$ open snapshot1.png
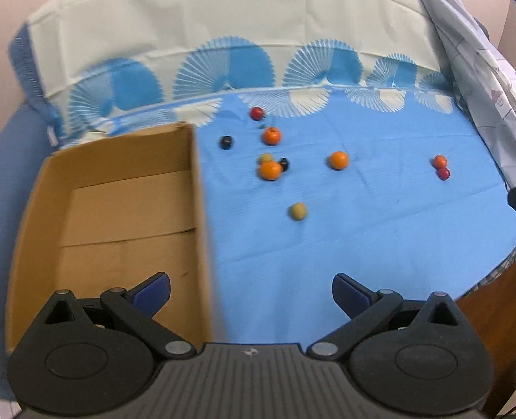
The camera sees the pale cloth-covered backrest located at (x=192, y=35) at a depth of forty-eight centimetres.
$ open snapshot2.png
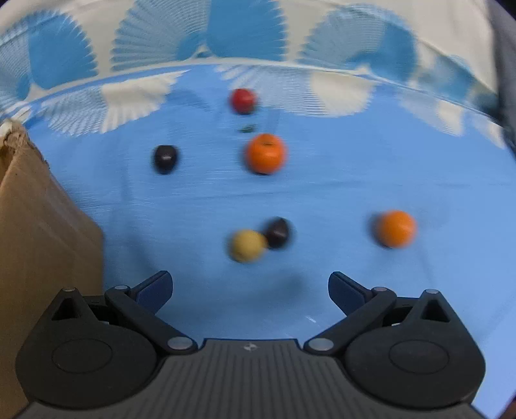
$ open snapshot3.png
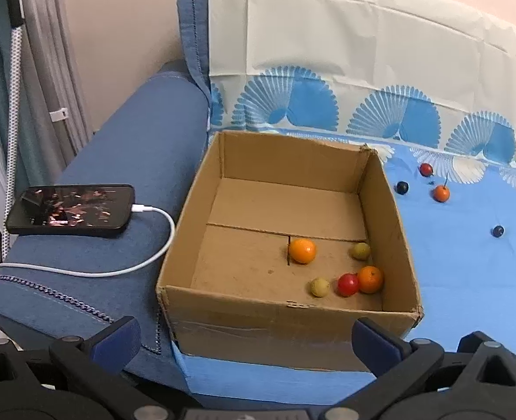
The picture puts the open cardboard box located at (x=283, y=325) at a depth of thirty-two centimetres.
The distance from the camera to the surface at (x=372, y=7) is sixty-four centimetres.
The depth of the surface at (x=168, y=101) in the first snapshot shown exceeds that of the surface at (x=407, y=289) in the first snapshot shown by twenty-three centimetres.
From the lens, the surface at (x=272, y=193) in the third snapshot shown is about sixty centimetres away.
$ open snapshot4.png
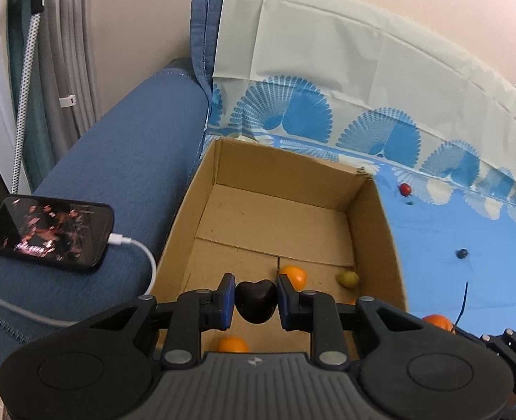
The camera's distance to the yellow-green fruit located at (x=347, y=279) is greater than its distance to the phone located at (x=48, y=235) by eighteen centimetres.
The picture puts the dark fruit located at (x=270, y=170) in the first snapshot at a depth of forty-five centimetres.
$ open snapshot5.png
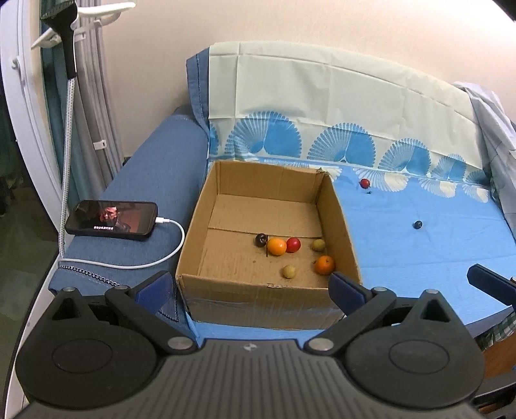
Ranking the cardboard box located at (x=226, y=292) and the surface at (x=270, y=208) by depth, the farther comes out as the surface at (x=270, y=208).
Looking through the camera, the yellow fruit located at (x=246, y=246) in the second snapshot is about eighteen centimetres away.
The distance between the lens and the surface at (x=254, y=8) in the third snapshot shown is sixty-six centimetres.
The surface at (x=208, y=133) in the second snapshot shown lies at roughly twenty-five centimetres from the camera.
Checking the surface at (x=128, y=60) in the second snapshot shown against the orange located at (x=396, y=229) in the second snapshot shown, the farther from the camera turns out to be the surface at (x=128, y=60) in the second snapshot shown.
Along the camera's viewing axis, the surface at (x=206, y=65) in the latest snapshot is sixty-six centimetres out.
